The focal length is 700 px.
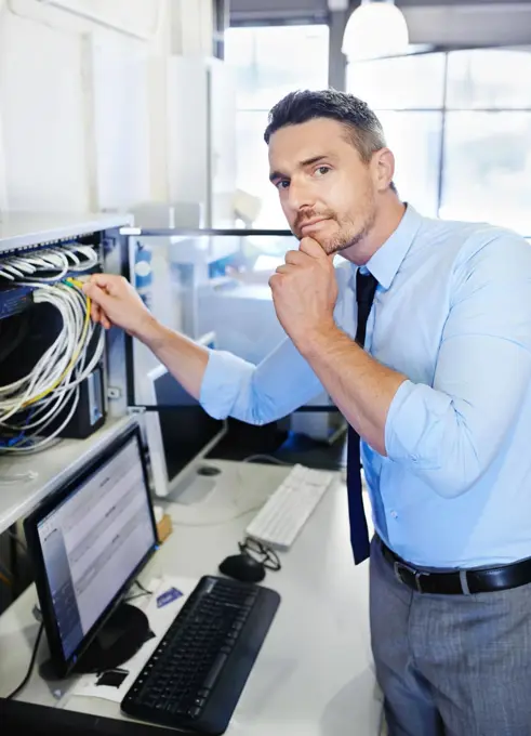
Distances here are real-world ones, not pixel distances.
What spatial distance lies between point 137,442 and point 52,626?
1.43ft

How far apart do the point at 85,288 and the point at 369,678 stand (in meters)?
0.83

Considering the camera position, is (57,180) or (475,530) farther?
(57,180)

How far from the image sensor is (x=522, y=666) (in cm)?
100

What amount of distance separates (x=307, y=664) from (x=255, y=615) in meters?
0.16

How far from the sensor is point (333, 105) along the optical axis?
1.02m

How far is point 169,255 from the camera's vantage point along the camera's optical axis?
198cm

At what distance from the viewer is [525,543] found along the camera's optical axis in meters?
1.01

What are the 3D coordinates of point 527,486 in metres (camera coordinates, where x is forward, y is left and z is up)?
(1.00, -0.37, -0.17)

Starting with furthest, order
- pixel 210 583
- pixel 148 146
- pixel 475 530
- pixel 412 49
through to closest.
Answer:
pixel 412 49 > pixel 148 146 > pixel 210 583 > pixel 475 530

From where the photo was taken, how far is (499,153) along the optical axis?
3873 mm

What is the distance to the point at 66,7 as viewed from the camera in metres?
1.63

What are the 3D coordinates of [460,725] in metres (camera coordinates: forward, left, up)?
(1.04, -0.29, -0.53)

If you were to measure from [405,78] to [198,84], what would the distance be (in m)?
1.91

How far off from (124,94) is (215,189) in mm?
579

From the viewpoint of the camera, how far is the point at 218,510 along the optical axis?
5.93 feet

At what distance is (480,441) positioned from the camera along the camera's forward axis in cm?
81

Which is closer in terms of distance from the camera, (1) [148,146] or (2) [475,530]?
(2) [475,530]

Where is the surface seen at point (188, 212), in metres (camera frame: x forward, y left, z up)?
(2.36, 0.26, 0.52)

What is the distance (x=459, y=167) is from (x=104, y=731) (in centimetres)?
353

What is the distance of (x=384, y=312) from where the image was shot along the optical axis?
1.06 metres

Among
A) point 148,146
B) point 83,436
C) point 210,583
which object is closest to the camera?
point 83,436

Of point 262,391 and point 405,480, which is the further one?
point 262,391
